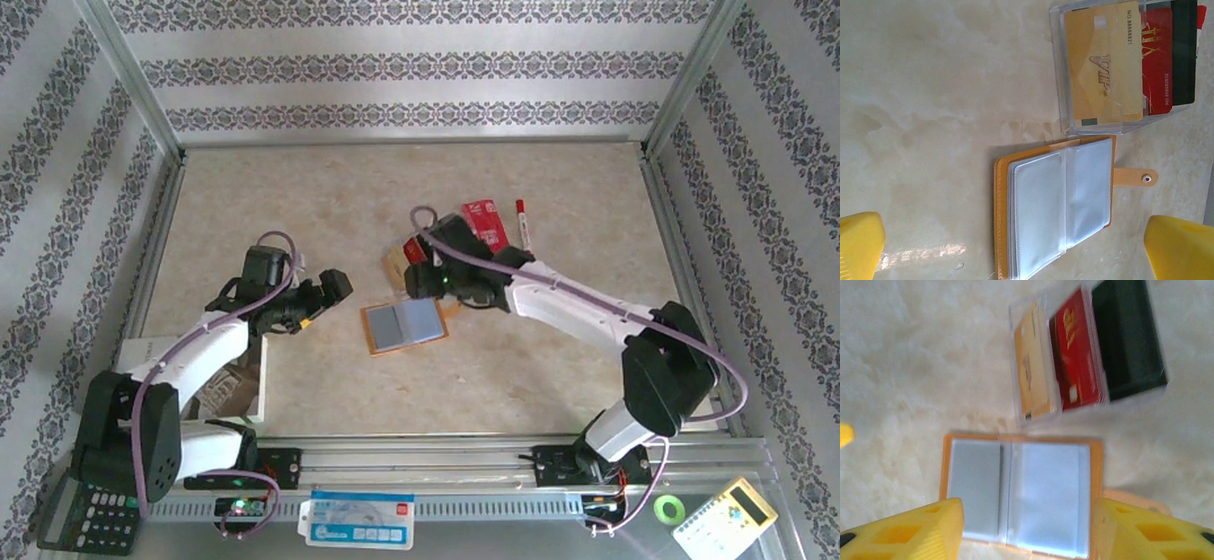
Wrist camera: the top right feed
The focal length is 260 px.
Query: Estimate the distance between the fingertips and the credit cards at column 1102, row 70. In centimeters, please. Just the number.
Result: 15.8
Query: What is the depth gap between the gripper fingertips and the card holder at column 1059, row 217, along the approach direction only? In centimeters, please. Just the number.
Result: 10.0
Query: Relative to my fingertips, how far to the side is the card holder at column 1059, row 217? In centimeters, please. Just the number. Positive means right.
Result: 3.9
